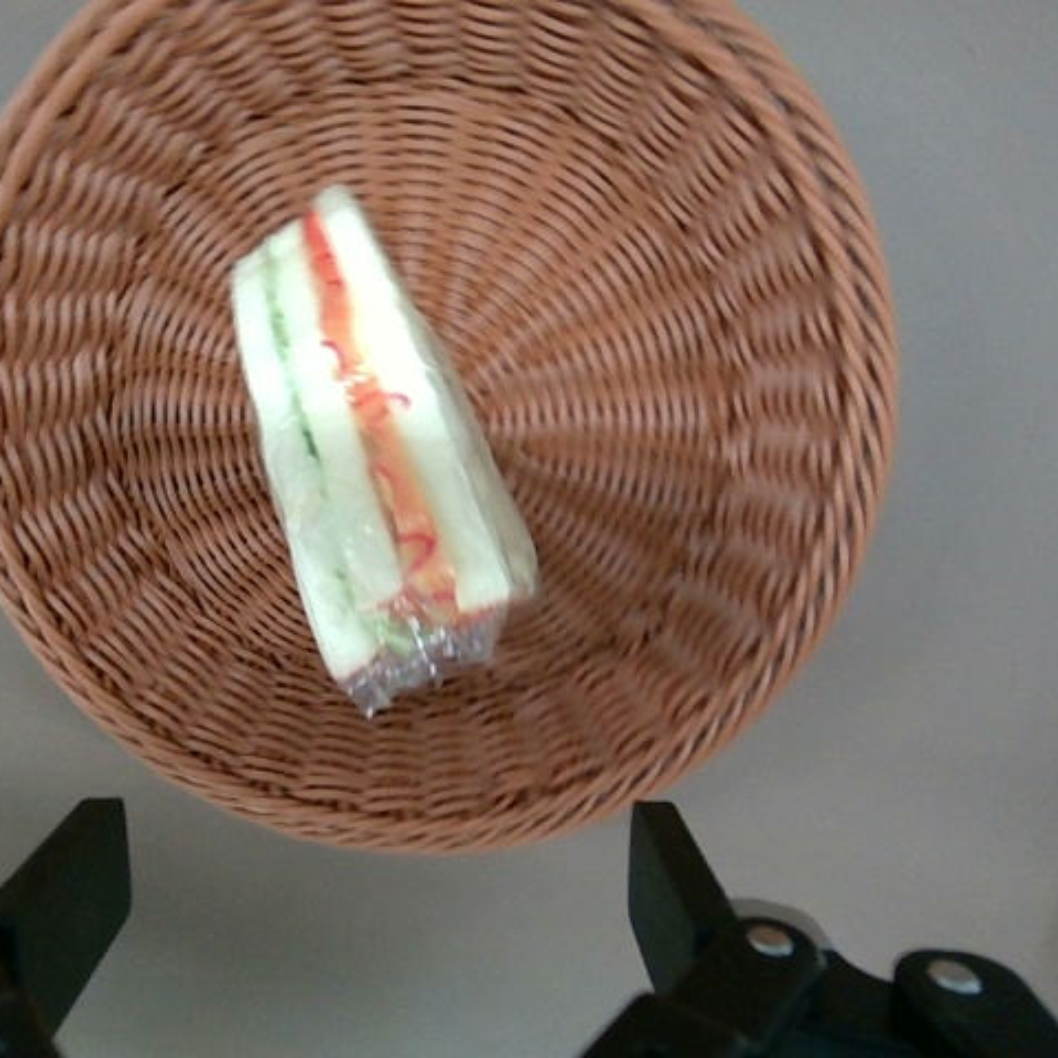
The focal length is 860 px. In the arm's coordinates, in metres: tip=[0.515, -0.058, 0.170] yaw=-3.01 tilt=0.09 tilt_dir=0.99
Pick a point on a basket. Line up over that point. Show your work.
Basket: at (611, 197)
Going straight down, the gripper lands at: (439, 575)
Error right in the picture ≈ 0.059 m
Error up in the picture ≈ 0.133 m
Picture right, in the arm's axes = (cos(yaw), sin(yaw)) = (cos(-3.01), sin(-3.01)) = (-0.991, -0.131)
Picture up, in the arm's axes = (-sin(yaw), cos(yaw)) = (0.131, -0.991)
Move = error right × picture right + error up × picture up = 0.059 × (-0.991, -0.131) + 0.133 × (0.131, -0.991) = (-0.041, -0.140) m
Target = tip + move = (0.515, -0.058) + (-0.041, -0.140) = (0.474, -0.198) m
Distance to move = √((-0.041)² + (-0.140)²) = 0.146 m
Lined up already (within 0.02 m)? 0.146 ≥ 0.02, so no
